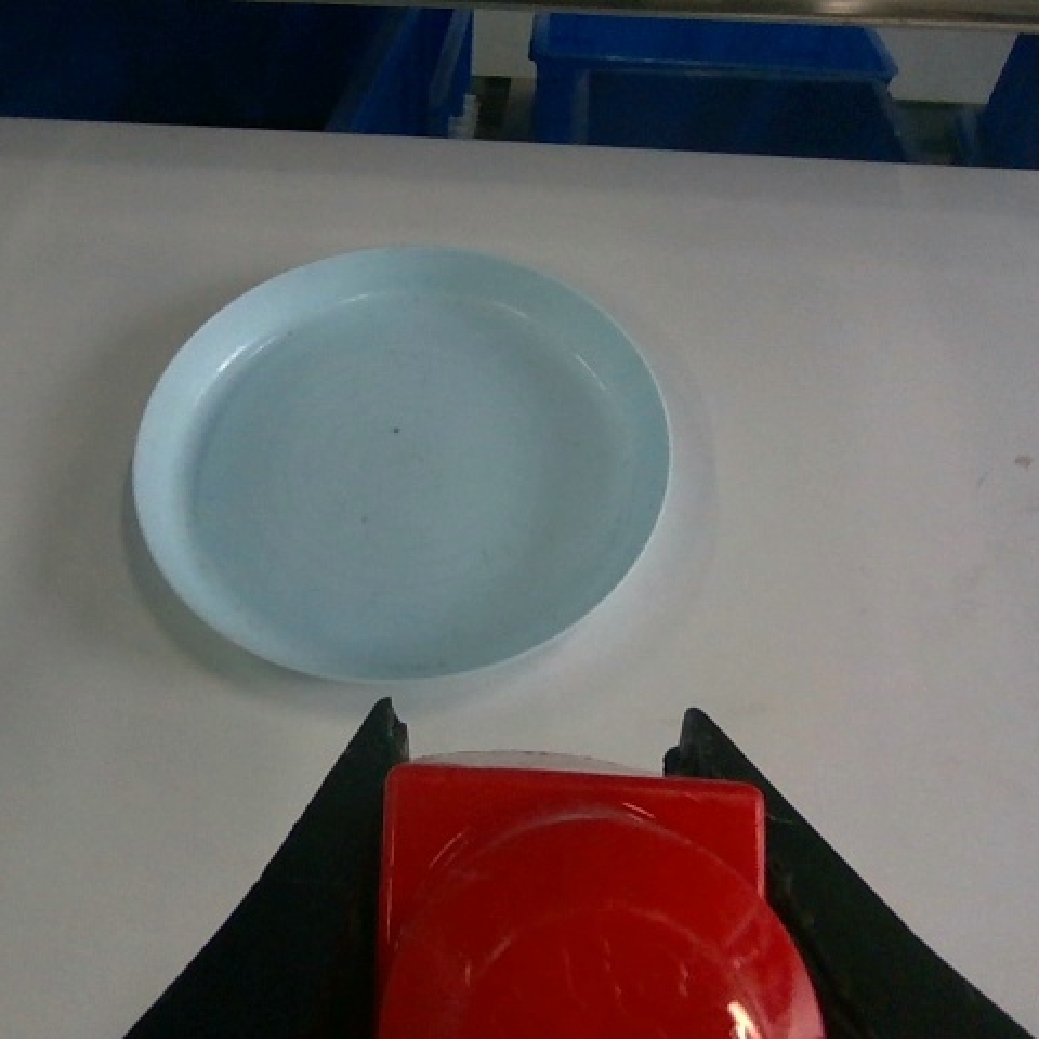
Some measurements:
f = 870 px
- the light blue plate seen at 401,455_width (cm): 18.3
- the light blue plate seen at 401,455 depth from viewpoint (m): 0.311
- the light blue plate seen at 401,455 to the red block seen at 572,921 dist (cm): 25.7
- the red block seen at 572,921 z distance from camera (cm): 6.2
